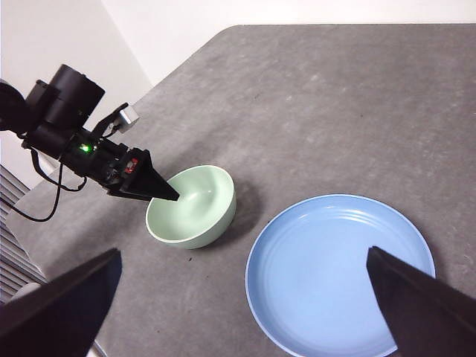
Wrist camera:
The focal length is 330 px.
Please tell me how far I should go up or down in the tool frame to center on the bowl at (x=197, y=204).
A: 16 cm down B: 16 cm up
A
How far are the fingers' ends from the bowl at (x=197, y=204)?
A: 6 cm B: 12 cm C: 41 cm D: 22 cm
C
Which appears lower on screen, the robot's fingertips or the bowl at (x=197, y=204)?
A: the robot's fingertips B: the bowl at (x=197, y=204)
A
